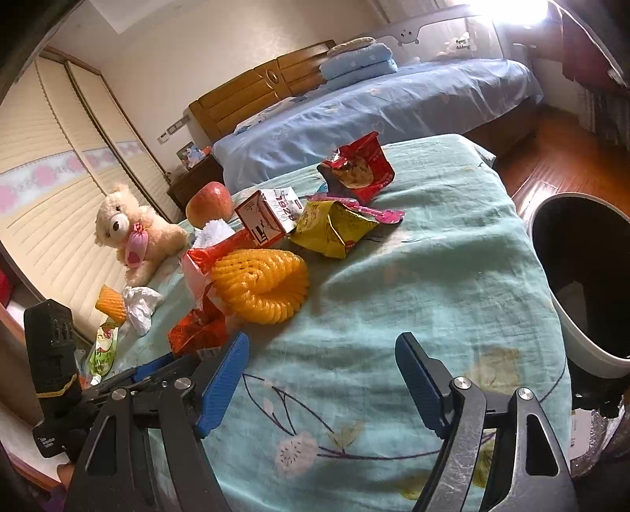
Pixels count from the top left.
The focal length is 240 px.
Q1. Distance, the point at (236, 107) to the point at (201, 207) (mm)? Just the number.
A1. 2252

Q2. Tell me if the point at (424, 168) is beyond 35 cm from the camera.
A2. No

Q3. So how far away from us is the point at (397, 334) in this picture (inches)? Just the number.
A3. 5.8

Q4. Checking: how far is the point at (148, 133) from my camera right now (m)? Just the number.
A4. 1.703

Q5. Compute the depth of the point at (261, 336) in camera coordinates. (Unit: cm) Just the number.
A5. 19.7

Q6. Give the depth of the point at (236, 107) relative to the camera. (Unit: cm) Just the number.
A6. 191.6

